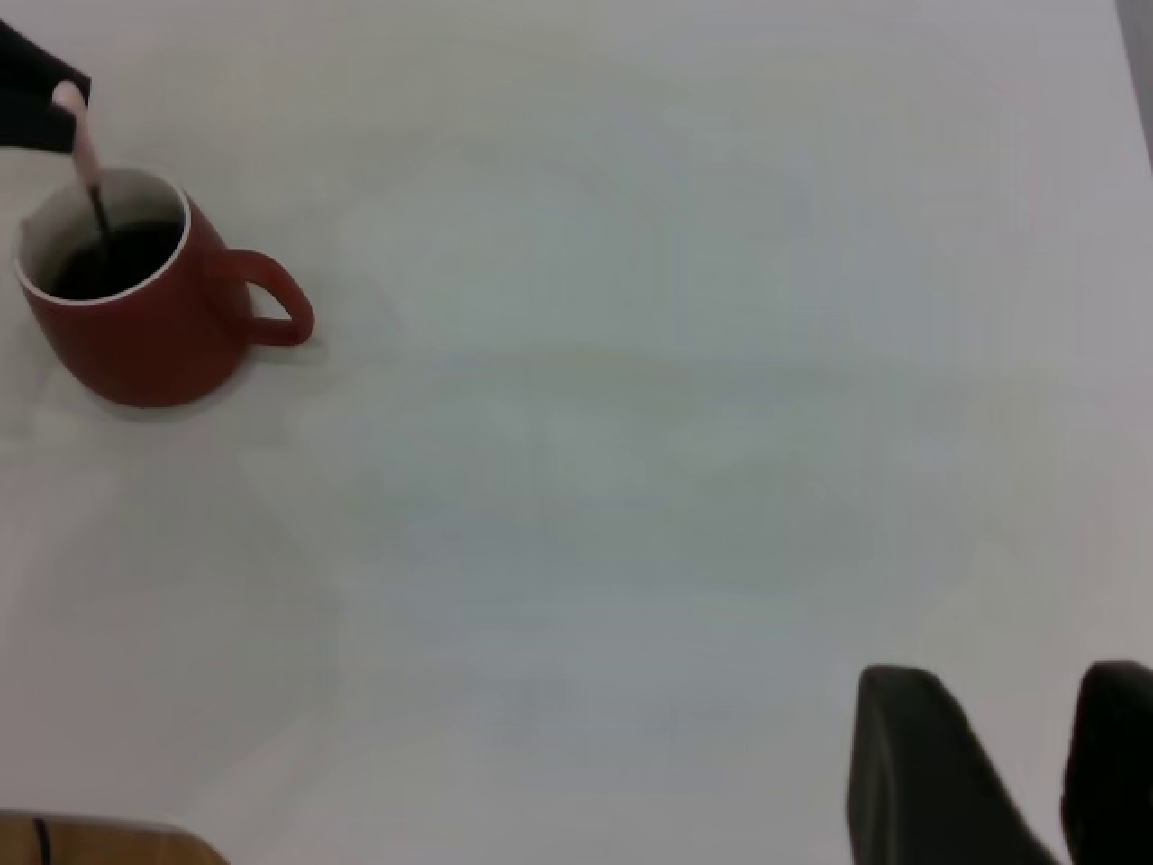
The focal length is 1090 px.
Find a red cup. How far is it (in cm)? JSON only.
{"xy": [166, 341], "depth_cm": 53.0}
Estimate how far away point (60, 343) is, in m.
0.53
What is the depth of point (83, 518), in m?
0.54
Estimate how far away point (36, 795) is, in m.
0.47
